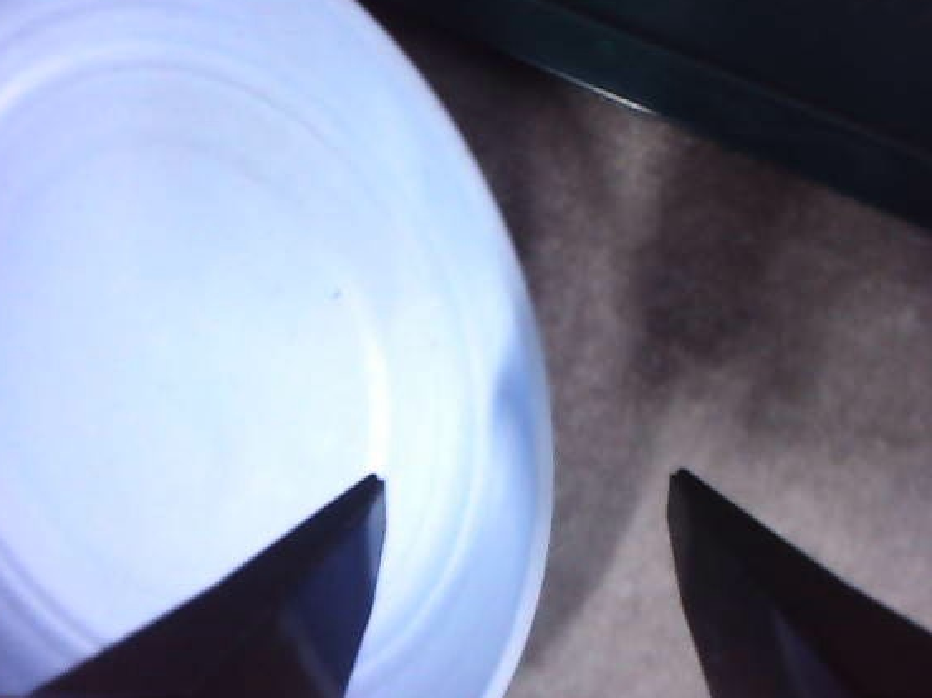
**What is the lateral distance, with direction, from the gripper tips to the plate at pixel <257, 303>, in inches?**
Left 2.3 inches.

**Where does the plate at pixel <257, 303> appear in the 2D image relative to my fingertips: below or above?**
Above.

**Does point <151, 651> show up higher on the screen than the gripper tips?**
No.

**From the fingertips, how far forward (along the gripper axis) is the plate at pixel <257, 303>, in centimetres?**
About 4.7 centimetres.

